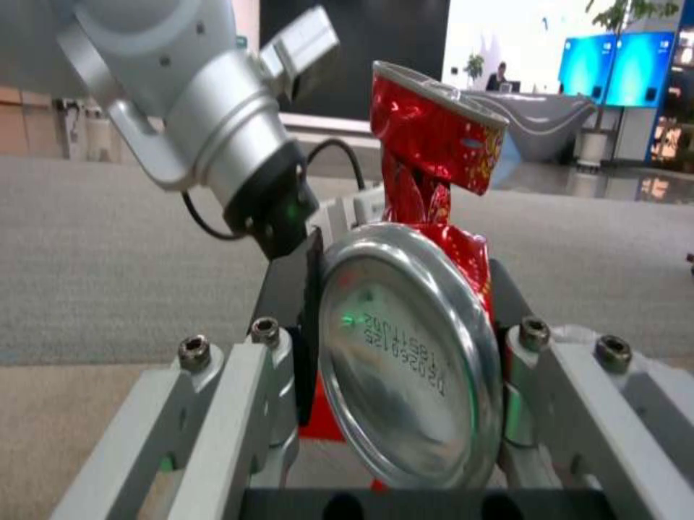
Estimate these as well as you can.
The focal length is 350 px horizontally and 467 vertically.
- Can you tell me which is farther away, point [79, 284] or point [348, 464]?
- Point [79, 284].
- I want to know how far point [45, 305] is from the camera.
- Roughly 92.4 cm.
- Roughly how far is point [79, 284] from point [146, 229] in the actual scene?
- Roughly 48.3 cm.
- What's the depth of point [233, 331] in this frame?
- Roughly 91.9 cm.
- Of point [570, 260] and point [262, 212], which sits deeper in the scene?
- Point [570, 260].
